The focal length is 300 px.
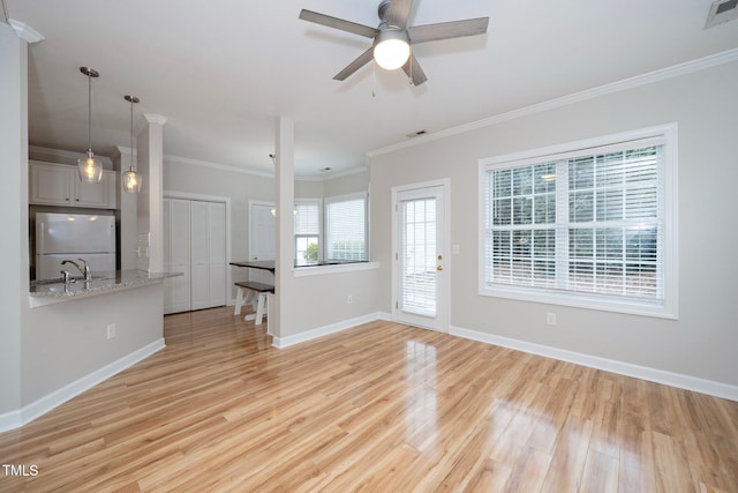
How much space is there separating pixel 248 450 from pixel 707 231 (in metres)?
3.92

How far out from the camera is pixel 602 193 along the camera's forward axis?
10.1ft

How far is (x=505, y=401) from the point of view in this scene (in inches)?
96.0

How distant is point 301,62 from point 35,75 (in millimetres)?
2420

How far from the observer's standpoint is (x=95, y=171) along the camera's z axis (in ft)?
9.34

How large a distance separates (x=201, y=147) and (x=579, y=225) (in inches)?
211

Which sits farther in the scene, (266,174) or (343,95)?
(266,174)

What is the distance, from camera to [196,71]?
269cm

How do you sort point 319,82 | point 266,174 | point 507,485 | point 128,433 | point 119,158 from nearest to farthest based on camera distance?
point 507,485 → point 128,433 → point 319,82 → point 119,158 → point 266,174

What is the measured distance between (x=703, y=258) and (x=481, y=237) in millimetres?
1918

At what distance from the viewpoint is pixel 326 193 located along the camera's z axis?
7.17 m

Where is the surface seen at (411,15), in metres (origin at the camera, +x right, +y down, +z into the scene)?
(0.28, -1.55, 2.03)

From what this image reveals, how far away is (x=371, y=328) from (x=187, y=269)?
3.58 m

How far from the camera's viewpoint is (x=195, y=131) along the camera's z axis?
4.16 meters

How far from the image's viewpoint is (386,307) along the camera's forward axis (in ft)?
16.0

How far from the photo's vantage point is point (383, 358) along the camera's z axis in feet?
10.8

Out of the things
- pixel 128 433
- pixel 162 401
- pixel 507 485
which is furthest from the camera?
pixel 162 401

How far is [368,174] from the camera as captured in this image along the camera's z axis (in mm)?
6336

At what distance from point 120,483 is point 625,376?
155 inches

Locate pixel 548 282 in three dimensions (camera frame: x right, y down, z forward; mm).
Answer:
(2027, 404, 3420)

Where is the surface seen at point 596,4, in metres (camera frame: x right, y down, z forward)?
(1.47, -1.56, 1.95)

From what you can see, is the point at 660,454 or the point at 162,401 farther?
the point at 162,401

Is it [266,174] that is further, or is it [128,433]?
[266,174]
